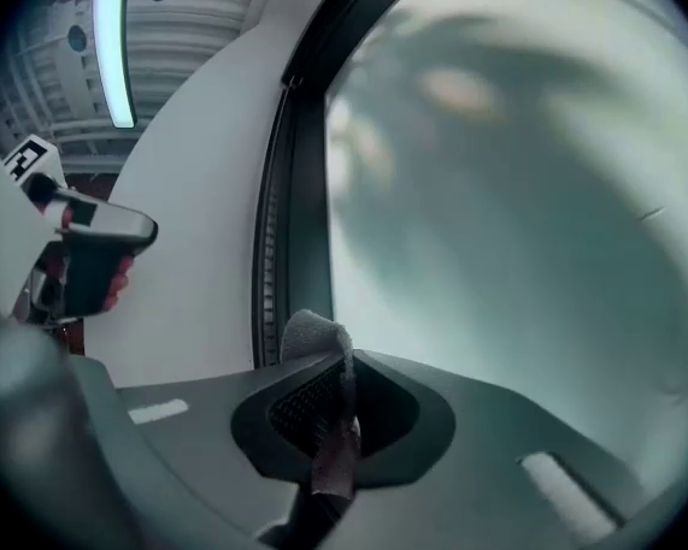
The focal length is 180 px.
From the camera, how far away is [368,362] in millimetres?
91

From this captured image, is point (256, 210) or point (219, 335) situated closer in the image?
point (219, 335)

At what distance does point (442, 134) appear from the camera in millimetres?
102

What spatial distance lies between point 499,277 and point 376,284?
10.0 cm

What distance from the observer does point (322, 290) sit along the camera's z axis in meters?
0.236

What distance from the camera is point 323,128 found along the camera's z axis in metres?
0.307

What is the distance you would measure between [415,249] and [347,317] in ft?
0.361

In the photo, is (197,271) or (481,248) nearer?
(481,248)

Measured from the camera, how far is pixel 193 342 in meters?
0.221

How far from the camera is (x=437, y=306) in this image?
11.0 cm

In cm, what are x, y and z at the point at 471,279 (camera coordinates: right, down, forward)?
(7.3, 0.4, 9.1)

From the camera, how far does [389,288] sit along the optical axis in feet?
0.487

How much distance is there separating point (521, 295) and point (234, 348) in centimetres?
32.9

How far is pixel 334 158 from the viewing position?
9.86 inches

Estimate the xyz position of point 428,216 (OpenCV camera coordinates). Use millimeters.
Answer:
(60, -42, 117)

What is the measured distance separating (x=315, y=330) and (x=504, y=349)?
11.4 cm

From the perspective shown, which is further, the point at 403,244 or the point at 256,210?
the point at 256,210
